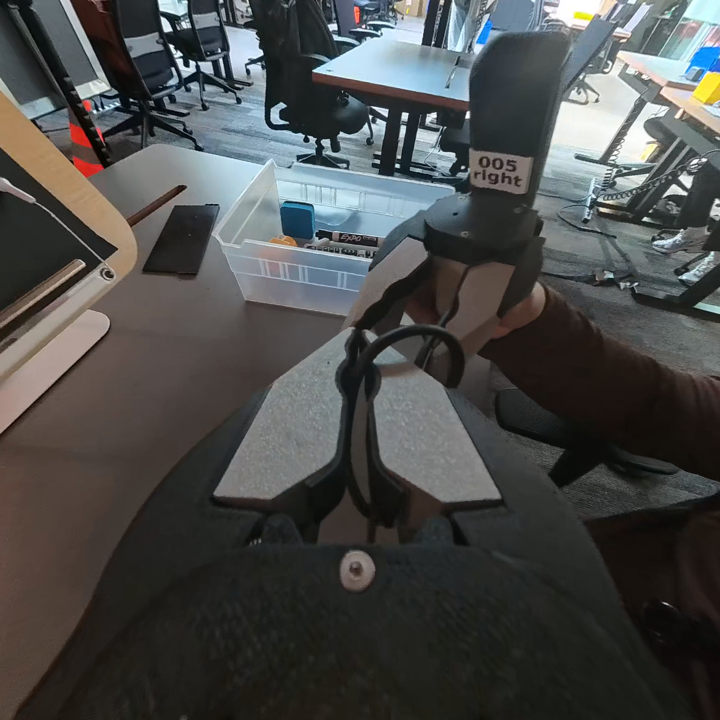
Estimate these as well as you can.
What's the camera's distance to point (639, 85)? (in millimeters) 2234 millimeters
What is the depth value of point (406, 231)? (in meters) 0.214 meters
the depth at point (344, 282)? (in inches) 14.2 inches
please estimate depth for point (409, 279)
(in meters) 0.193 meters
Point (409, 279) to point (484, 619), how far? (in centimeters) 17.4 centimeters
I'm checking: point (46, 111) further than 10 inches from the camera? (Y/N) Y
